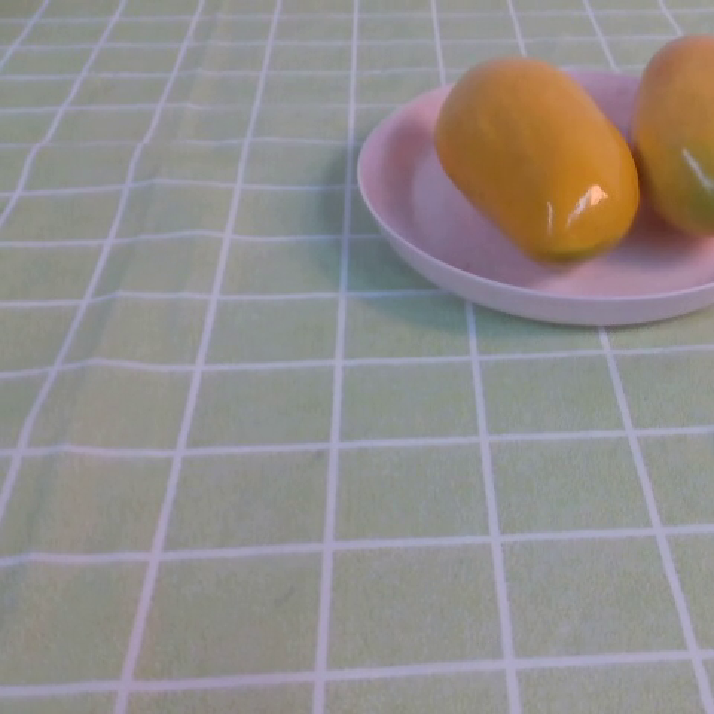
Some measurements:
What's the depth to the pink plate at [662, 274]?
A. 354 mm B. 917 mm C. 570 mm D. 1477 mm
A.
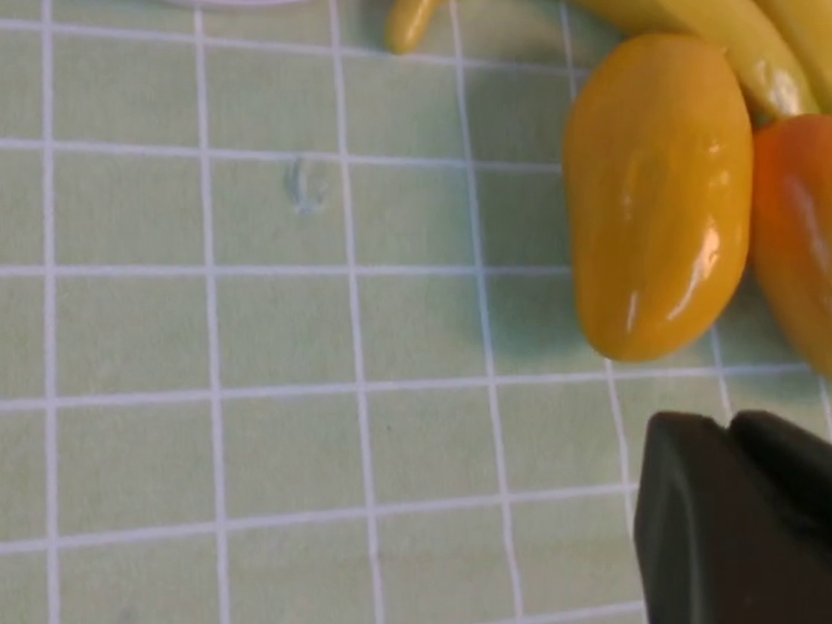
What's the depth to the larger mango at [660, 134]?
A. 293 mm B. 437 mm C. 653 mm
A.
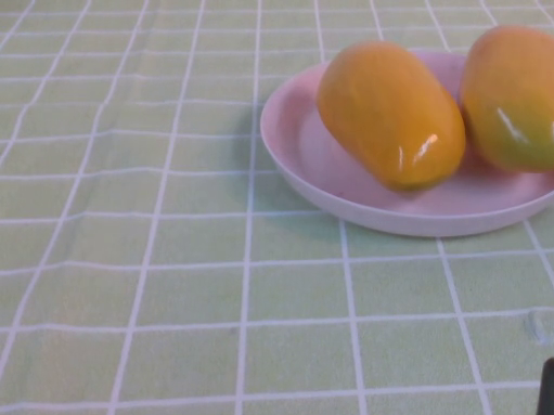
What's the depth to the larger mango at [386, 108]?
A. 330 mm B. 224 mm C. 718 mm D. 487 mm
A.
